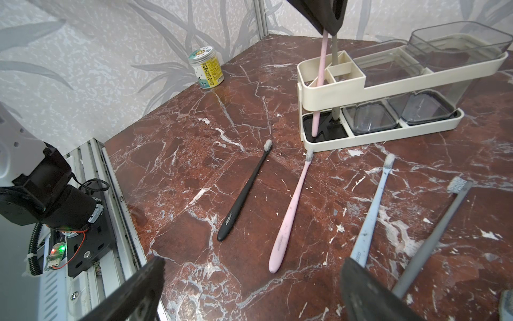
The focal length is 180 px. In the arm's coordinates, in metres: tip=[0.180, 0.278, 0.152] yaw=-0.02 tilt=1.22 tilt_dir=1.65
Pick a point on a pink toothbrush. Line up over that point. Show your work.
Pink toothbrush: at (284, 234)
Going straight down, the gripper lands at: (285, 304)
Offset right in the picture: about 0.008 m
Offset up in the picture: about 0.068 m
Picture right, in the arm's axes = (cos(yaw), sin(yaw)) = (cos(-0.02), sin(-0.02)) = (1.000, -0.020)
Picture up, in the arm's axes = (-sin(yaw), cos(yaw)) = (0.020, 1.000)
Move = offset right * picture right + offset up * picture up = 0.008 * (1.000, -0.020) + 0.068 * (0.020, 1.000) = (0.009, 0.068) m
Goal = tip + move = (0.180, 0.278) + (0.009, 0.068) = (0.189, 0.346) m
Length of the move = sqrt(0.009^2 + 0.068^2) = 0.069 m
Lined up already (within 0.02 m)? 0.069 >= 0.02, so no
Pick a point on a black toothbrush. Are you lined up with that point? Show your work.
Black toothbrush: at (230, 218)
Going straight down, the gripper lands at: (285, 304)
Offset right in the picture: about -0.068 m
Offset up in the picture: about 0.096 m
Picture right, in the arm's axes = (cos(yaw), sin(yaw)) = (cos(-0.02), sin(-0.02)) = (1.000, -0.020)
Picture up, in the arm's axes = (-sin(yaw), cos(yaw)) = (0.020, 1.000)
Move = offset right * picture right + offset up * picture up = -0.068 * (1.000, -0.020) + 0.096 * (0.020, 1.000) = (-0.066, 0.097) m
Goal = tip + move = (0.180, 0.278) + (-0.066, 0.097) = (0.114, 0.375) m
Length of the move = sqrt((-0.066)^2 + 0.097^2) = 0.117 m
Lined up (within 0.02 m)? 0.117 >= 0.02, so no
